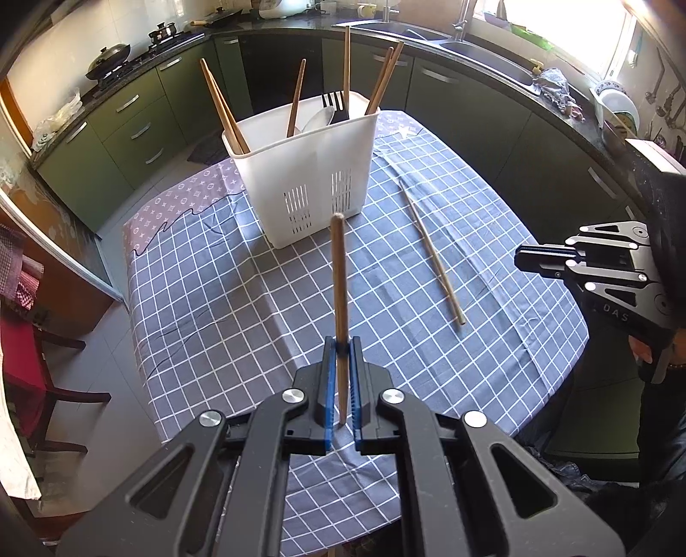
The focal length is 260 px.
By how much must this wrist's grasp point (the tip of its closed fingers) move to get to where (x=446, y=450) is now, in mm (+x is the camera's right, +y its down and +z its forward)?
(34, 19, -65)

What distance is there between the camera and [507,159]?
66.5 centimetres

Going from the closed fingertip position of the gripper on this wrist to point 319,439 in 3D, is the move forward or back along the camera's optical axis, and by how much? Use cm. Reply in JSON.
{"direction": "back", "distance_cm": 6.4}

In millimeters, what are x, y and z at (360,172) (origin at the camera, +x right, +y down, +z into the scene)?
(22, -120, 275)

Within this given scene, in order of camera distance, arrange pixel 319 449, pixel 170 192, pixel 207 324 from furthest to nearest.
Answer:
pixel 170 192, pixel 207 324, pixel 319 449

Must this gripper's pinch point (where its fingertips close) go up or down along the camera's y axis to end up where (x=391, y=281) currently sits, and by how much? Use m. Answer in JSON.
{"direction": "up", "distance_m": 0.034}

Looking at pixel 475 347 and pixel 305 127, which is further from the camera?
pixel 475 347

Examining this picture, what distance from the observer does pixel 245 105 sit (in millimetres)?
1358

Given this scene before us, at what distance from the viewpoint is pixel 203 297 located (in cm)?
30.2

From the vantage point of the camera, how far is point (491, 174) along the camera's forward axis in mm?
756

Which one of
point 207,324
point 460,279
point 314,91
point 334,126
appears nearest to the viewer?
point 334,126

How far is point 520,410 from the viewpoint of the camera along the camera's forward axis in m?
0.238

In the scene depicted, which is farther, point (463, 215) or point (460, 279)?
point (463, 215)

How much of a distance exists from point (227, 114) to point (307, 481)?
368mm

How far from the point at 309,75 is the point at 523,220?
107.2cm

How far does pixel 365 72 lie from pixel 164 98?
3.914 ft

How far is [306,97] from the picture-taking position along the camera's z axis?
1.037 metres

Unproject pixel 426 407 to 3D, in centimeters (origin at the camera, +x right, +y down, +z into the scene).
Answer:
(2.7, 4.0, 7.3)

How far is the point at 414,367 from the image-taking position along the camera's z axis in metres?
0.269

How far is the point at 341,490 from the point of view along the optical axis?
0.694 ft

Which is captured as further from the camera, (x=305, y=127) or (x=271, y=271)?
(x=271, y=271)

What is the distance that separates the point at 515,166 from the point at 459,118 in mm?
239

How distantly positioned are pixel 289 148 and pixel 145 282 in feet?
0.955

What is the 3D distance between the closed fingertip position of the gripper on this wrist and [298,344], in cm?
16.0

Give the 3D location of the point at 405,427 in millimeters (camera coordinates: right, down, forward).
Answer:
(19, 42, 66)

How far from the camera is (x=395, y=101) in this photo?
79.1 centimetres

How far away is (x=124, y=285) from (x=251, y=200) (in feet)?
4.537
